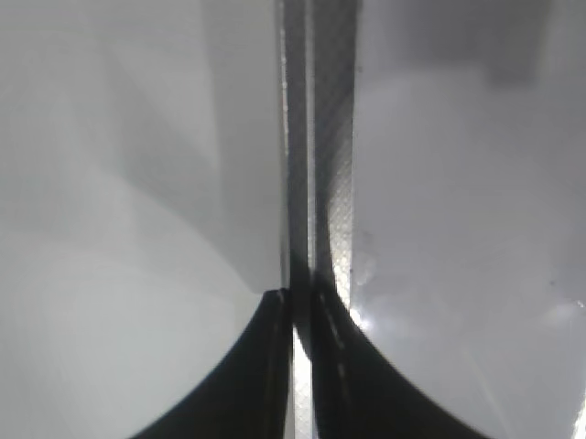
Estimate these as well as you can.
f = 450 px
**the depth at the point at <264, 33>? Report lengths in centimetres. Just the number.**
10.1

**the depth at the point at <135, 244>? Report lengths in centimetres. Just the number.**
12.3

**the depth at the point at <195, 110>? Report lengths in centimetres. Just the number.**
11.0

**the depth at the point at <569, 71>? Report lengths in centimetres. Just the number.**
10.9

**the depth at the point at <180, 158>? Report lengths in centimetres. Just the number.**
11.5

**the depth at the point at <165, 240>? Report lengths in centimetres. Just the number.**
12.4

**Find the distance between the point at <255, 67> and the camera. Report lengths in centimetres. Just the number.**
10.4

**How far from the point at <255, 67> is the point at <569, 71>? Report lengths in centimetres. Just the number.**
7.5

